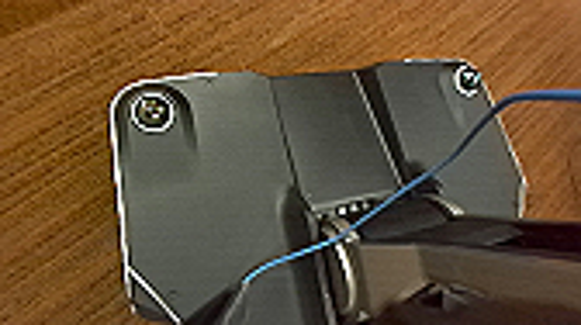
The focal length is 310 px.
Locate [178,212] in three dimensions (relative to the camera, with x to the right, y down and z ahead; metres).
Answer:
(-0.144, 0.064, 0.402)

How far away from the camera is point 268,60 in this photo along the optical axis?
2.634 feet

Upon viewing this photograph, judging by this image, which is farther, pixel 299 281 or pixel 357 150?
pixel 357 150

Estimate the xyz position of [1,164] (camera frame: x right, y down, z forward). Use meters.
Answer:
(-0.555, 0.003, 0.603)

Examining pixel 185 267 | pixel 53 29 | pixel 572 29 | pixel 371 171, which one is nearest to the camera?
pixel 185 267

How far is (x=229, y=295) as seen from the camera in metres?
0.116

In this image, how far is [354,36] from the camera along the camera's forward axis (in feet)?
2.940

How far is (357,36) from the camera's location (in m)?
0.899

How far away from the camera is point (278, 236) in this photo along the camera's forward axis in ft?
1.346

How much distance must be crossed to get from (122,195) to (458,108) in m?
0.562

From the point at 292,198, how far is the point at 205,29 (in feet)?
1.794

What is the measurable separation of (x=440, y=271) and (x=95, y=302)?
0.641 meters

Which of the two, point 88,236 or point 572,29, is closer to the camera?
point 88,236

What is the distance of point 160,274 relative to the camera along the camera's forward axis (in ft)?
1.245

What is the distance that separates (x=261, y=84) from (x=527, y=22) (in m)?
1.197

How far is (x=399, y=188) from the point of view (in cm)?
51.2

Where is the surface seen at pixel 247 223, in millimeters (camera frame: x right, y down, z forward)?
(-56, 79, 410)

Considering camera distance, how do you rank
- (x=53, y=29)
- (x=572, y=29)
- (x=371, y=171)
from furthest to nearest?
1. (x=572, y=29)
2. (x=53, y=29)
3. (x=371, y=171)

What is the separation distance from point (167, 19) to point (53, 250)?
21.87 inches

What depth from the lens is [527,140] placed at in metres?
1.047

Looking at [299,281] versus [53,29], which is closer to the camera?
[299,281]

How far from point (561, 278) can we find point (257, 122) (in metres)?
0.368

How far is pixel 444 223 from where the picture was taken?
35.0cm
